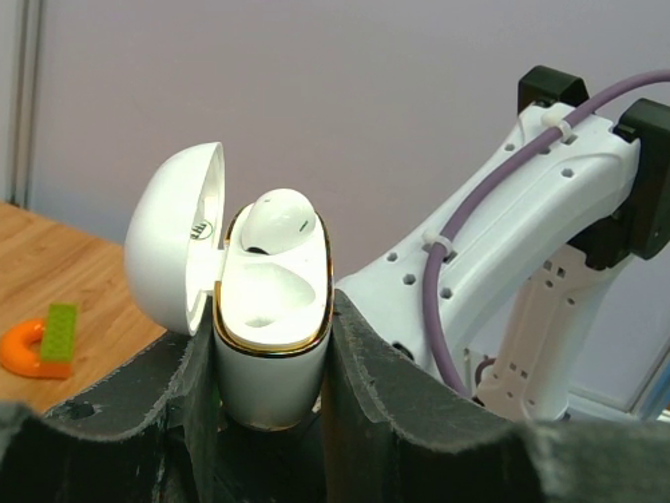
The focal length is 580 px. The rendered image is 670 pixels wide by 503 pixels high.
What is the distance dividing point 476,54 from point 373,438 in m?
0.738

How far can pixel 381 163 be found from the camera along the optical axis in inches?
32.06

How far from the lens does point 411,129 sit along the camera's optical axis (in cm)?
78.9

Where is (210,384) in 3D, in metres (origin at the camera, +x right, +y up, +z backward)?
(-0.024, -0.025, -0.108)

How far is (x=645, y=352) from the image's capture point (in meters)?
0.844

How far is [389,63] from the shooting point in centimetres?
76.2

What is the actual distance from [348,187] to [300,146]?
3.58 inches

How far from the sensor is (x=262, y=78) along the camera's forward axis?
79.8 cm

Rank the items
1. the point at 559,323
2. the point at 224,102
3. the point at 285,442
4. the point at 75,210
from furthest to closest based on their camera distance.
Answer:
1. the point at 75,210
2. the point at 224,102
3. the point at 559,323
4. the point at 285,442

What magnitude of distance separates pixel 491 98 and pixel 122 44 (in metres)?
0.526

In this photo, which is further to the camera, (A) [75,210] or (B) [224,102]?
(A) [75,210]

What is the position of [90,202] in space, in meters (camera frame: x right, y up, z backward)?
(-0.406, 0.081, -0.921)

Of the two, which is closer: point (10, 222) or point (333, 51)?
point (333, 51)

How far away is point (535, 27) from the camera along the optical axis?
718 millimetres

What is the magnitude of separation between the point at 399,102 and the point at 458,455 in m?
0.768

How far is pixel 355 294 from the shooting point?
0.924ft

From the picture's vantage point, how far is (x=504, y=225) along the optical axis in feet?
0.993

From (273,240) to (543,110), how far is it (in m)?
0.262

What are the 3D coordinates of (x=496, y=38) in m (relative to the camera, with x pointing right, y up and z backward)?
(0.199, 0.265, -0.729)

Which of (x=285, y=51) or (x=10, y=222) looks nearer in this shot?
(x=285, y=51)

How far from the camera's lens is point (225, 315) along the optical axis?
0.103 m

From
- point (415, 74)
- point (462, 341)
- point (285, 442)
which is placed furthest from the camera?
point (415, 74)

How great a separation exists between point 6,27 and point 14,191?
271mm
